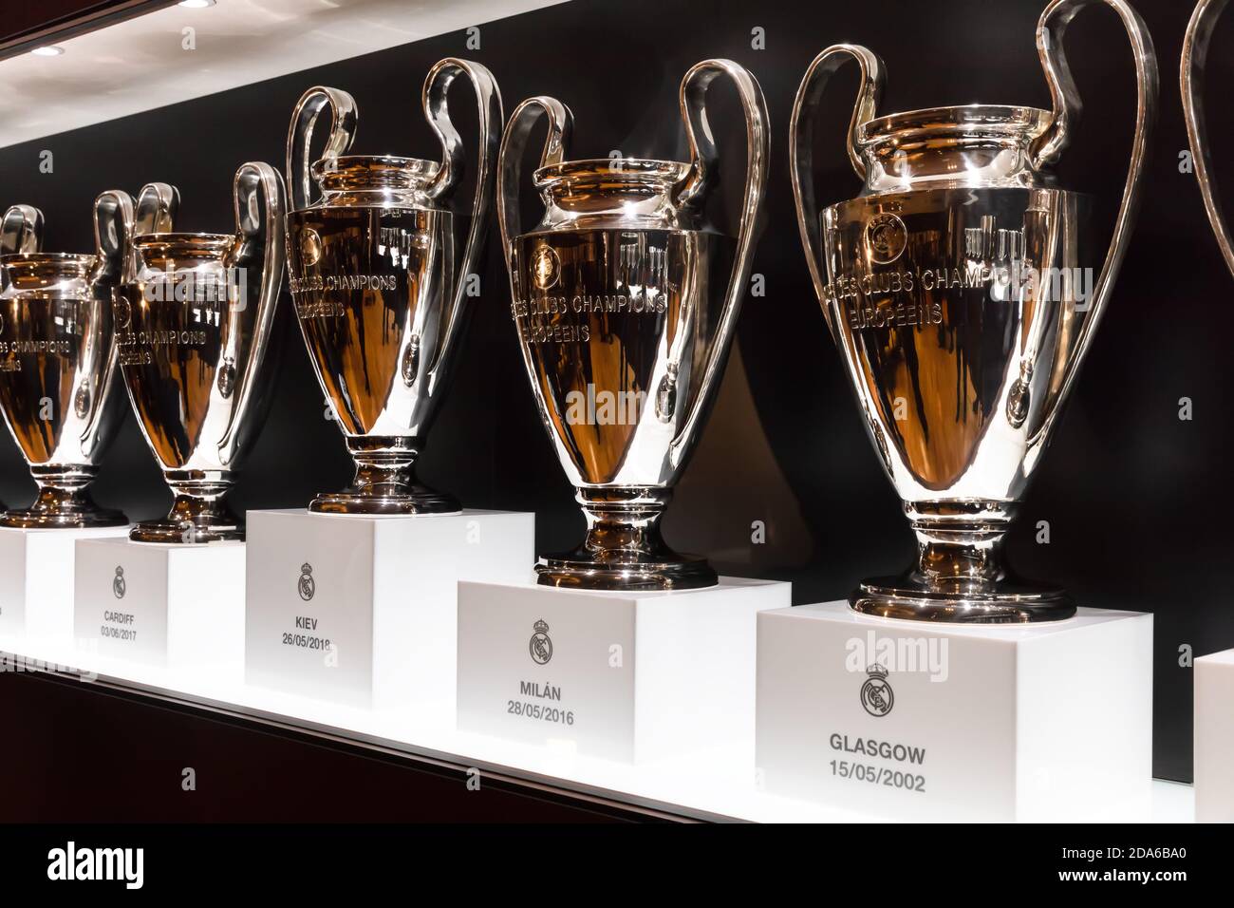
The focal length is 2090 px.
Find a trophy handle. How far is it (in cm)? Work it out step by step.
Location: (747, 218)
Endpoints: (677, 460), (728, 60)
Apparent size = sqrt((728 - 677)**2 + (460 - 60)**2) = 403 px
Real size ~ 55.9 cm
Distance = focal length * real size / apparent size = 2090 * 55.9 / 403 = 289.9 cm
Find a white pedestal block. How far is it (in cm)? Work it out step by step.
Location: (959, 713)
Endpoints: (759, 706), (1151, 724)
Apparent size = sqrt((1151 - 759)**2 + (724 - 706)**2) = 392 px
Real size ~ 46.1 cm
Distance = focal length * real size / apparent size = 2090 * 46.1 / 392 = 245.8 cm
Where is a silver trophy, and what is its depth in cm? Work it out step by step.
Location: (627, 323)
Endpoints: (612, 586), (694, 66)
Apparent size = sqrt((694 - 612)**2 + (586 - 66)**2) = 526 px
Real size ~ 72.4 cm
Distance = focal length * real size / apparent size = 2090 * 72.4 / 526 = 287.7 cm
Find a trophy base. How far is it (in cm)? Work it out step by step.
Location: (962, 603)
Endpoints: (850, 598), (1074, 608)
Apparent size = sqrt((1074 - 850)**2 + (608 - 598)**2) = 224 px
Real size ~ 27.2 cm
Distance = focal length * real size / apparent size = 2090 * 27.2 / 224 = 253.8 cm
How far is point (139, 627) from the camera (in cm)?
354.3
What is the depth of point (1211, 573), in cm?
269.7
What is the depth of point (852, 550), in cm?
307.3
